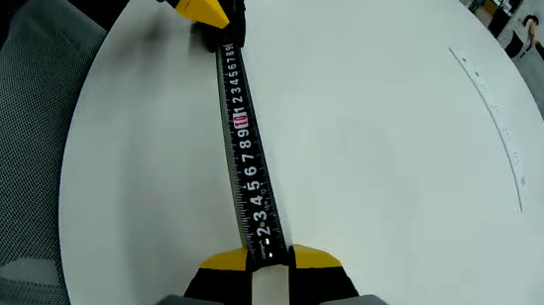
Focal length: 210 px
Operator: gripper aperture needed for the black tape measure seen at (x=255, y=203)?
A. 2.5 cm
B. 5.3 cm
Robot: A
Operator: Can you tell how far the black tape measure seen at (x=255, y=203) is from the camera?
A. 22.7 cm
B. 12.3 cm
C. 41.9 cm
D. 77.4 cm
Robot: B
